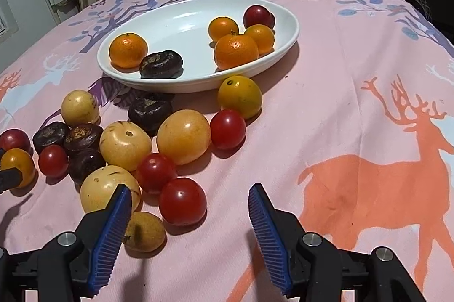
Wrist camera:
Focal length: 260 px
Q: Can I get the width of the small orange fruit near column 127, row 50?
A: roughly 47 mm
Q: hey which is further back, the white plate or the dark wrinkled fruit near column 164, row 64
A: the white plate
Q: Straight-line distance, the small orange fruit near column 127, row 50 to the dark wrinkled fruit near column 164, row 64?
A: roughly 57 mm
